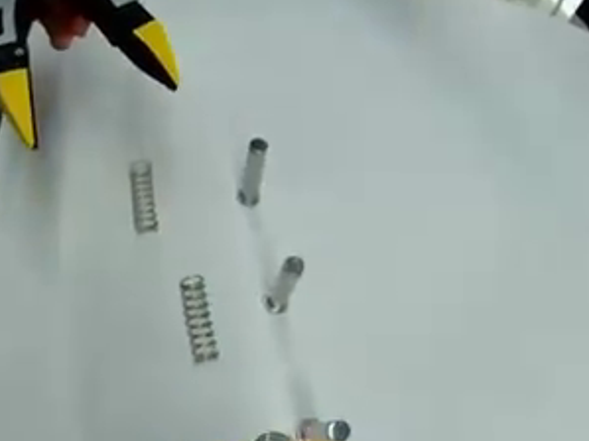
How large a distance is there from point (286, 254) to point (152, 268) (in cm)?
9.0

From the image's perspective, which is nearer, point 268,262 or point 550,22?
point 268,262

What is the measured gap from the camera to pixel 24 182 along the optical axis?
271 mm

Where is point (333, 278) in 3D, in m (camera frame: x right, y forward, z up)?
(0.027, 0.281, -0.039)

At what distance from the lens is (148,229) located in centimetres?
27.1

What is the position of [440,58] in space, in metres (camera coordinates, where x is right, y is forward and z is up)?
(0.179, 0.463, 0.201)

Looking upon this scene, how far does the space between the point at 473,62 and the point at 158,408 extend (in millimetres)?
518

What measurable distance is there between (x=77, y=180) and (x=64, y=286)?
0.09 meters

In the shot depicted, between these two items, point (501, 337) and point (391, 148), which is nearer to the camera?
point (501, 337)

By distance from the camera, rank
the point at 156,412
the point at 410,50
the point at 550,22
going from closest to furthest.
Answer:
the point at 156,412 < the point at 410,50 < the point at 550,22

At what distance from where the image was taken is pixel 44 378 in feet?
0.67

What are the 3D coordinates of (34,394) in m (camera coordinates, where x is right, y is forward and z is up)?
(-0.155, 0.199, -0.102)

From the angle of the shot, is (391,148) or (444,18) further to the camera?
(444,18)

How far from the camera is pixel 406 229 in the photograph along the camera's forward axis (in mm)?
317

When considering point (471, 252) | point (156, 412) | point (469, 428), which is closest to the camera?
point (156, 412)

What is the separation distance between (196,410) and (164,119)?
0.23 metres

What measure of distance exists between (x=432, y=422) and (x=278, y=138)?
243 millimetres

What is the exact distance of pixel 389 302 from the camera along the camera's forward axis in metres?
0.28

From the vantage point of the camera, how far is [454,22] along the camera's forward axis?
20.87 inches

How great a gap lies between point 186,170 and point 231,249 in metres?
0.07

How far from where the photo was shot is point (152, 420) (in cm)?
20.9

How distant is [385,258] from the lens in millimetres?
298

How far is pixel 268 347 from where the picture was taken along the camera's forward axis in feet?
0.81
